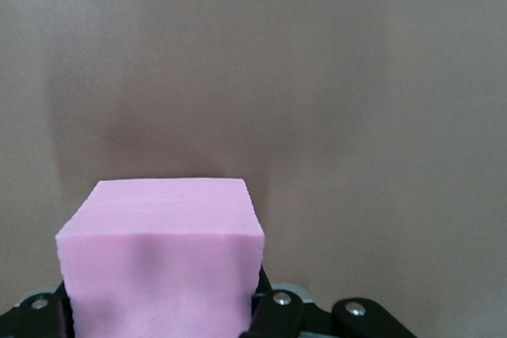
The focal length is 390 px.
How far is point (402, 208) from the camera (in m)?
0.185
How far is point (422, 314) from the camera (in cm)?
19.4
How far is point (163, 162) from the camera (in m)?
0.173
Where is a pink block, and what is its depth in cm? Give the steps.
Location: (161, 254)
Endpoints: (61, 269), (258, 269)
Size in the image = 258 − 61 = 197 px
Physical size ≈ 5.9 cm
Distance from the camera = focal length × physical size / size in the image = 390 × 5.9 / 197 = 11.7 cm
